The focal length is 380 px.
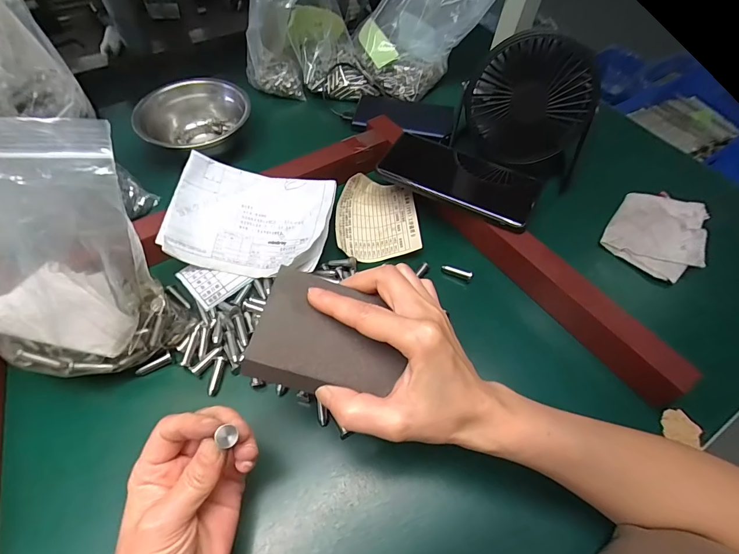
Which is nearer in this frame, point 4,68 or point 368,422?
point 368,422

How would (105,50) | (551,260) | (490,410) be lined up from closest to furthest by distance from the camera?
(490,410) < (551,260) < (105,50)

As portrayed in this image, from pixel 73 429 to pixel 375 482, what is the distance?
23.4cm

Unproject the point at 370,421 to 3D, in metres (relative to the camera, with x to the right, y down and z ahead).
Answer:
(0.001, 0.078, 0.204)

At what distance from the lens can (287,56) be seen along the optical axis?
0.518 meters

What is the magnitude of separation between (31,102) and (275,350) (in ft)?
0.924

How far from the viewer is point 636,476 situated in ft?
0.749

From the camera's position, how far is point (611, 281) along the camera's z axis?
1.352 feet

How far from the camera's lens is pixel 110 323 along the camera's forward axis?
0.893 ft

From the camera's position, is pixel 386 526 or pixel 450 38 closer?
pixel 386 526

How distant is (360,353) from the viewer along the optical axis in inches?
9.11

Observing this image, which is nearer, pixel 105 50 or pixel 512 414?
pixel 512 414

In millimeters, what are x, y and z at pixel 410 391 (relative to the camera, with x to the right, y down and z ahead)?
(23, 64, 212)

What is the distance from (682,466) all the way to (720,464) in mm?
25

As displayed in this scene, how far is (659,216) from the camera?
1.309ft

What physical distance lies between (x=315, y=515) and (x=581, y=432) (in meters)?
0.183

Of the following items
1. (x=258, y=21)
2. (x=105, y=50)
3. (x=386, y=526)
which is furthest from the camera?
(x=105, y=50)

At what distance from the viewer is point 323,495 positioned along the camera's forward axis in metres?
0.266

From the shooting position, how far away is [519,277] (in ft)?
1.182

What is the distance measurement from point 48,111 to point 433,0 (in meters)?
0.461

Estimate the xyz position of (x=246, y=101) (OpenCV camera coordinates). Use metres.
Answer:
(-0.145, -0.207, 0.444)

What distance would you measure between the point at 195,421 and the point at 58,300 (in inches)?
5.58

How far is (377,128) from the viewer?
440 millimetres
